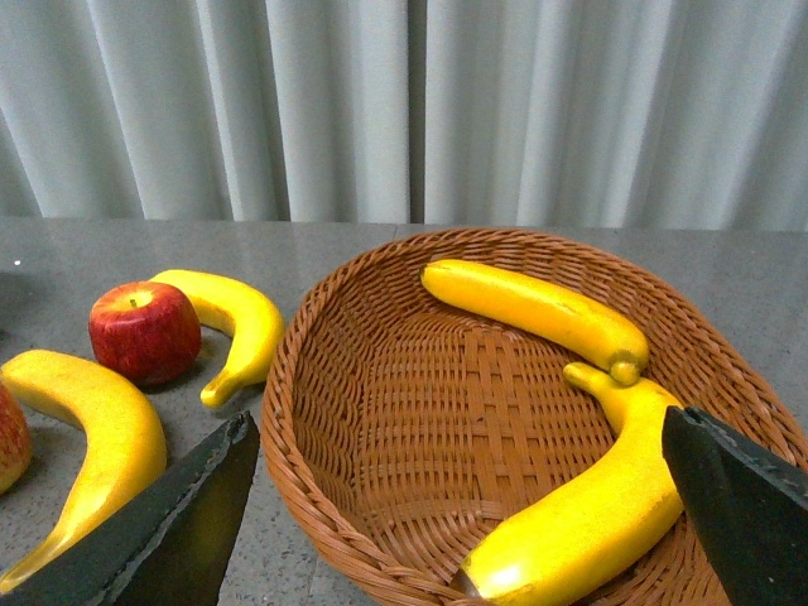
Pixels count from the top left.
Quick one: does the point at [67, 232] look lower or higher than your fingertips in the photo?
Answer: higher
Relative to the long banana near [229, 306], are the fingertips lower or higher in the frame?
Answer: lower
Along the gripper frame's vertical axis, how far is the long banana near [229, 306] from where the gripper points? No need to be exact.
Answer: down 12 centimetres
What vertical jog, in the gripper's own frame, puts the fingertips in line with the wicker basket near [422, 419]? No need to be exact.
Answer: down 15 centimetres
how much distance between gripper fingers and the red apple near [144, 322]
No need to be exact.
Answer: approx. 30 centimetres
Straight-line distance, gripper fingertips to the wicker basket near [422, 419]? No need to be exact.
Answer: approx. 22 centimetres
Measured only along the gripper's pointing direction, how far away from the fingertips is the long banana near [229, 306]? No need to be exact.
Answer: approx. 26 centimetres
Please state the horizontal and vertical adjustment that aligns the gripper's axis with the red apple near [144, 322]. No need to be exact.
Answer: left 18 centimetres, then down 11 centimetres
